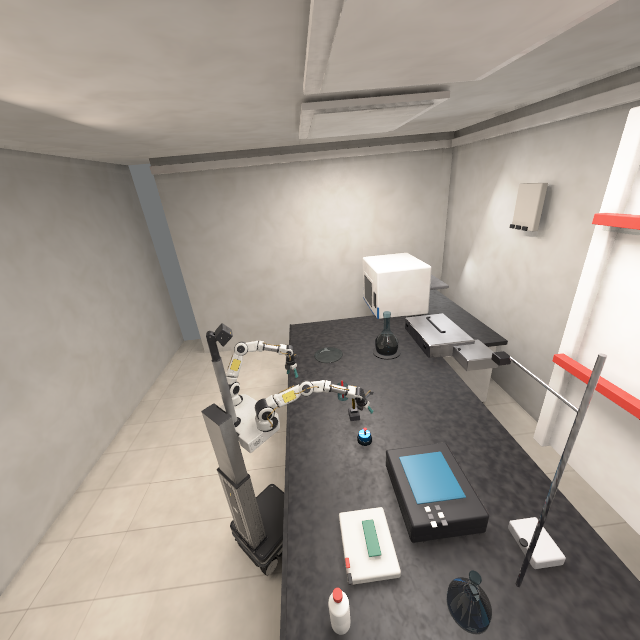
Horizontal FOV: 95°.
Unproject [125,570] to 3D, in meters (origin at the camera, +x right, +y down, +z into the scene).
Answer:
(-1.478, 1.903, 2.221)

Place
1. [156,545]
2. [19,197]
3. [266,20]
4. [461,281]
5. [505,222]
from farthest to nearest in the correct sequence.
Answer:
[461,281] → [505,222] → [19,197] → [156,545] → [266,20]

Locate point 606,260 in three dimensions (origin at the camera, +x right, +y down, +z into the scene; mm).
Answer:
(1368, -284, 1396)

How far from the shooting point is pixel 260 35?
1.098 m

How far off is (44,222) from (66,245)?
0.290m

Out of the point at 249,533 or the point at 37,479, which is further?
the point at 37,479

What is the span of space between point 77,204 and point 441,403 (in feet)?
14.199

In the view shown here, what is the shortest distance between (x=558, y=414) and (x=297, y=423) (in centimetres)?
169.8

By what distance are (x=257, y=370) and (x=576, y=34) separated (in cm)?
439.5

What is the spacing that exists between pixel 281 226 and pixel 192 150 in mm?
1447

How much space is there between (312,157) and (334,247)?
1.283m

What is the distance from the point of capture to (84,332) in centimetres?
322.0

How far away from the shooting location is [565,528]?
4.688 feet

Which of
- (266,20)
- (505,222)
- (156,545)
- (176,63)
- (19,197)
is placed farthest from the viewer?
(505,222)

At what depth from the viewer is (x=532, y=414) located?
3.222m

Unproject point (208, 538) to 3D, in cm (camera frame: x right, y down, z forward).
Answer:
(-90.7, 177.7, 237.8)

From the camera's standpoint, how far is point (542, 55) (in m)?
1.569

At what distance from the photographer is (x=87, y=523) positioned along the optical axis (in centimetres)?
257.7

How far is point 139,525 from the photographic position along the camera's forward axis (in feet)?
8.274

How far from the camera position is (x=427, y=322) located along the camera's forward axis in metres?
3.251

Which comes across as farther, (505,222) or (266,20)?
(505,222)

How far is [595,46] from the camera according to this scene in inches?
59.61

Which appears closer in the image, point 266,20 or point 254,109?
point 266,20
